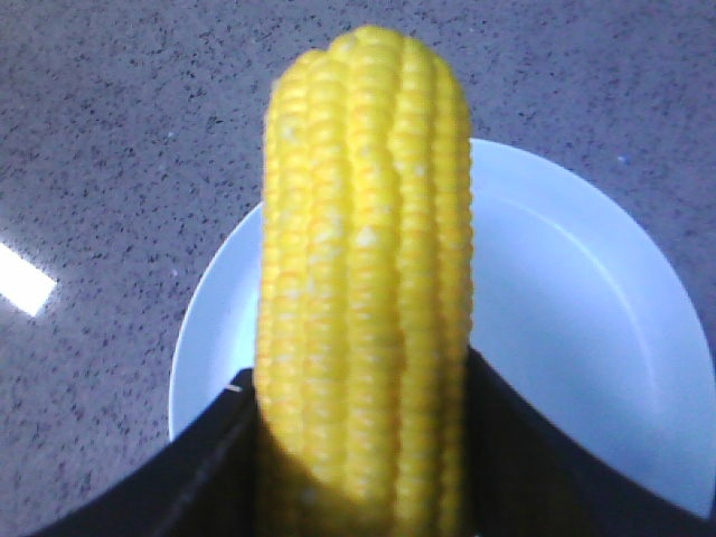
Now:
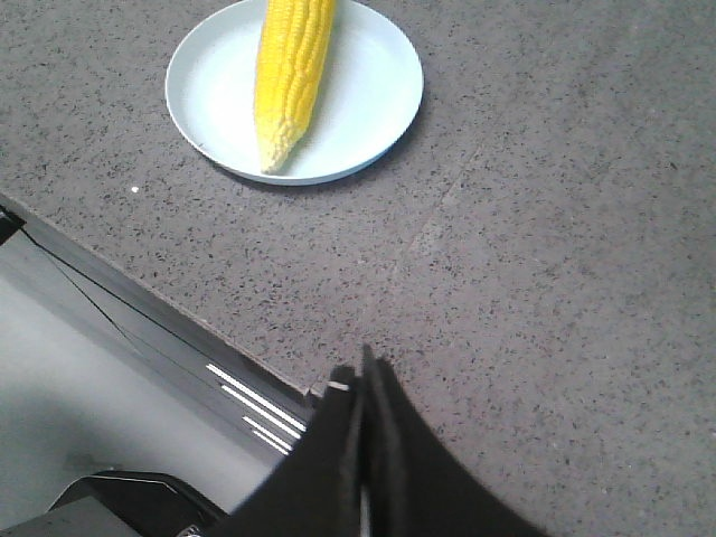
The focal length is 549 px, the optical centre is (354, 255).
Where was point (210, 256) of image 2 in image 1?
out of view
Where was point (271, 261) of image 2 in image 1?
out of view
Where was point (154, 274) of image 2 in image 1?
out of view
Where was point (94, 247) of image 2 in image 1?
out of view
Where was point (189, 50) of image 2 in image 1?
[211, 302]
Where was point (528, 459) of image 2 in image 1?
out of view
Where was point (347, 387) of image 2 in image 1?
on the gripper
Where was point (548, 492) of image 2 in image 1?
out of view
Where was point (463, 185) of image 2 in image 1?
out of view
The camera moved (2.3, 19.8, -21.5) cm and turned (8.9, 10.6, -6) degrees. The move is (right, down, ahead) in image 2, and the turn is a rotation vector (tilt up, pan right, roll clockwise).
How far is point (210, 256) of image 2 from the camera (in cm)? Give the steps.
In image 1: out of view, so can't triangulate
Estimated depth ≈ 35.0 cm
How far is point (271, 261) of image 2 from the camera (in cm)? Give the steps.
In image 1: out of view, so can't triangulate
Estimated depth ≈ 34.9 cm
